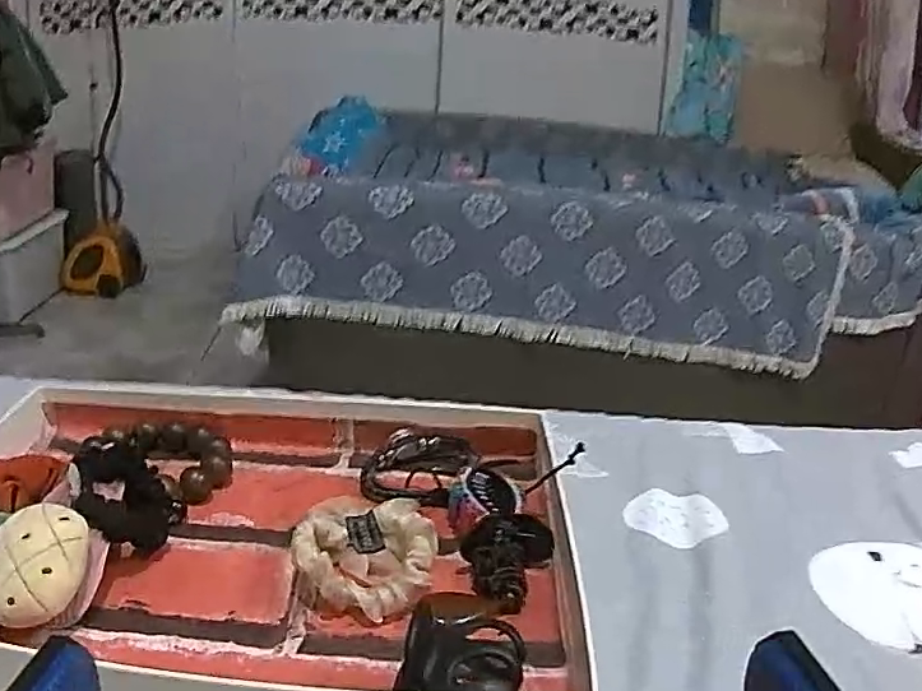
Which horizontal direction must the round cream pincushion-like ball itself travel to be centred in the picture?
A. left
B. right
B

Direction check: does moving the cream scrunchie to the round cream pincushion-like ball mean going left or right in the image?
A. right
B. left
B

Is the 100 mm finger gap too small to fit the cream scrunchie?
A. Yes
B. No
B

